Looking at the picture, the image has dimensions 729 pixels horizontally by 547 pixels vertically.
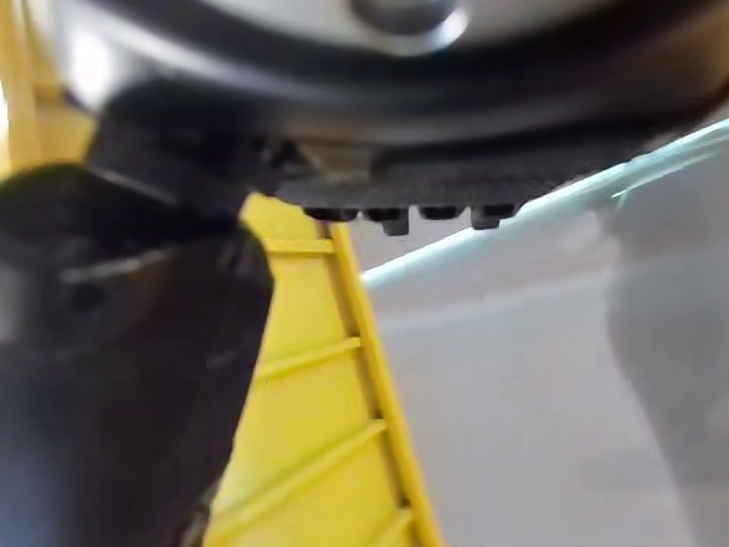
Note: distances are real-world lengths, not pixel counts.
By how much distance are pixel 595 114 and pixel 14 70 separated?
0.623 ft

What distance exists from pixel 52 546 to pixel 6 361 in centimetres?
2.5

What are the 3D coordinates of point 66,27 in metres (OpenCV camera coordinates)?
(-0.040, -0.033, 0.052)

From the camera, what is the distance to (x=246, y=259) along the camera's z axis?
0.060 m

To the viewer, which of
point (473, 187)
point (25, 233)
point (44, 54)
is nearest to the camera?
point (25, 233)

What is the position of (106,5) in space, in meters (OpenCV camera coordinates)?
(-0.035, -0.036, 0.052)

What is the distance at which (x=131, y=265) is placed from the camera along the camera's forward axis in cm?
4.9

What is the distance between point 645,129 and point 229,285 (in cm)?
7.0

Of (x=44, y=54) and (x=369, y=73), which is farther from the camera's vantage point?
(x=44, y=54)

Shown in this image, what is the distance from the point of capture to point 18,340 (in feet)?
0.149

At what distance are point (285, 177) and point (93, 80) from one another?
2.8 centimetres

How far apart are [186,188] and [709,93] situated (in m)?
0.084

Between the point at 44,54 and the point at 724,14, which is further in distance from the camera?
the point at 44,54

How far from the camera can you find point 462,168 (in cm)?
6.1

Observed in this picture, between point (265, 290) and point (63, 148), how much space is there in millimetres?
136

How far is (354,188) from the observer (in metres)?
0.062

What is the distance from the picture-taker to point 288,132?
0.054m

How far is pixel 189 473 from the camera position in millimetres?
56

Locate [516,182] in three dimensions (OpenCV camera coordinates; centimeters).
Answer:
(2.8, -1.6, 6.8)

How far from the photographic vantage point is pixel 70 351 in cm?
4.6

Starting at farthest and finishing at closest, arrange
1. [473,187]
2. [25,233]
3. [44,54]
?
[44,54] → [473,187] → [25,233]

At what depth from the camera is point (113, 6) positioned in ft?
0.173
